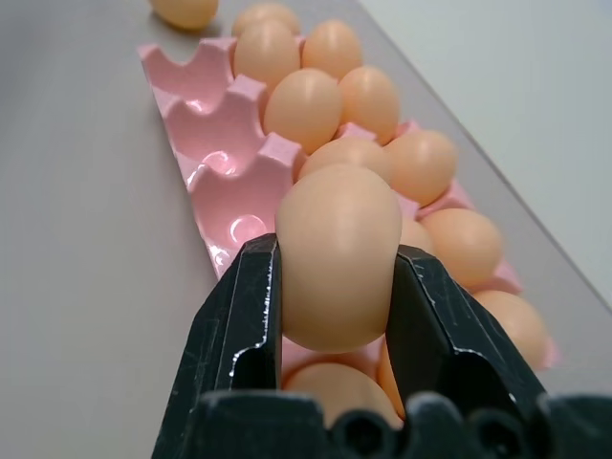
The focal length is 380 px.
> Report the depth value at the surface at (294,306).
Its depth is about 83mm.
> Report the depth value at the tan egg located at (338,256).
Its depth is about 81mm.
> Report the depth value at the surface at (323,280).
Its depth is about 80mm.
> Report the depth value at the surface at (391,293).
Its depth is about 84mm.
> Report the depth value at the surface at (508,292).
Its depth is about 181mm.
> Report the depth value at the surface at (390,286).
Its depth is about 83mm.
